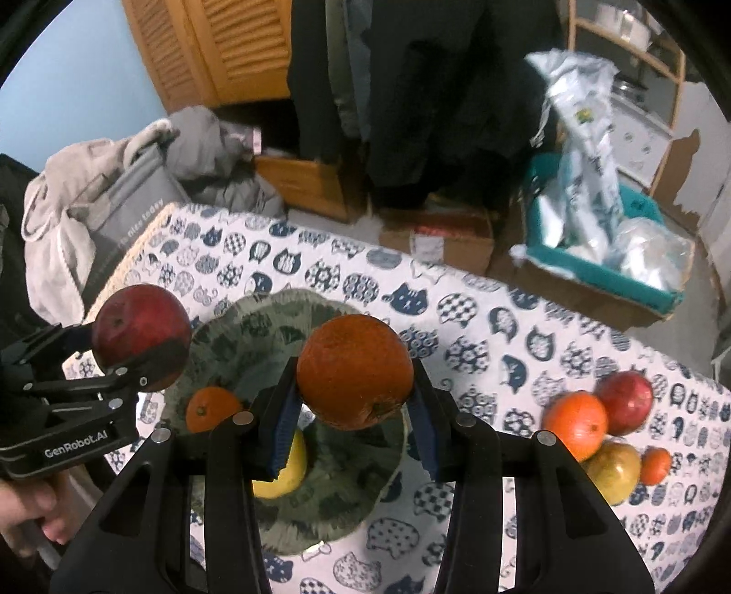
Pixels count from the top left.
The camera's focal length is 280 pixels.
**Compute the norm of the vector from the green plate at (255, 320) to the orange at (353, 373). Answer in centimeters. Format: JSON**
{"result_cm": 25.4}

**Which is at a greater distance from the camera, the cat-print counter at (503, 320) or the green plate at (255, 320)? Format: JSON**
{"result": "green plate"}

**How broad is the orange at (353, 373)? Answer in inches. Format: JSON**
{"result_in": 1.6}

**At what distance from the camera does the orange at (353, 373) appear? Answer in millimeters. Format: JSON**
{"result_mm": 91}

